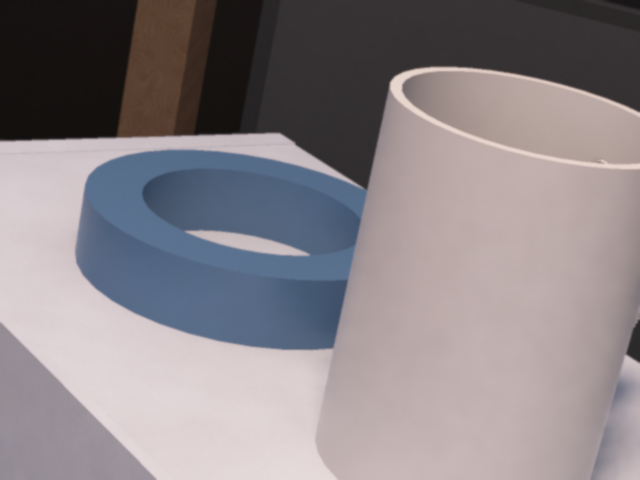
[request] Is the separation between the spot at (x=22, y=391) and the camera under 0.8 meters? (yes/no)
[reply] Yes
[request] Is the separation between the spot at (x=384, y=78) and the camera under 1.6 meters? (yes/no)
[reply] Yes
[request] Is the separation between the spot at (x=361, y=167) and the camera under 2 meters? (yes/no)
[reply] Yes
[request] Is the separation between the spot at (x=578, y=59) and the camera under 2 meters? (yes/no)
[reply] Yes
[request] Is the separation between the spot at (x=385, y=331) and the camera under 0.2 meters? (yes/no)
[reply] No
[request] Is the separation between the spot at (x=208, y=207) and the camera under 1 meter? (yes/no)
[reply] Yes
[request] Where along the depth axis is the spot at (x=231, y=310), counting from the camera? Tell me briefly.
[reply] Close to 0.507 meters.
